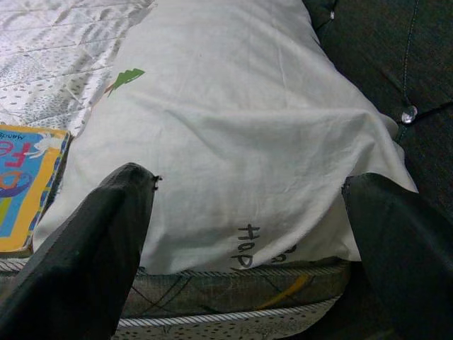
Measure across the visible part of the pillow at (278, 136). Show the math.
Physical span ≈ 28.2 cm
Edges: (81, 136), (390, 136)
Span in pixels = 390 - 81 = 309 px
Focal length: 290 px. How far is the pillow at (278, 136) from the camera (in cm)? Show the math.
Distance = focal length · physical span / span in pixels = 290 · 28.2 / 309 = 26.5 cm
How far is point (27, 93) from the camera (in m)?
0.477
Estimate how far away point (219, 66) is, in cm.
29.4
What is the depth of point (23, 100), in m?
0.462
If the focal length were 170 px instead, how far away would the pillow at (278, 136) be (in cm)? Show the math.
Distance = focal length · physical span / span in pixels = 170 · 28.2 / 309 = 15.5 cm
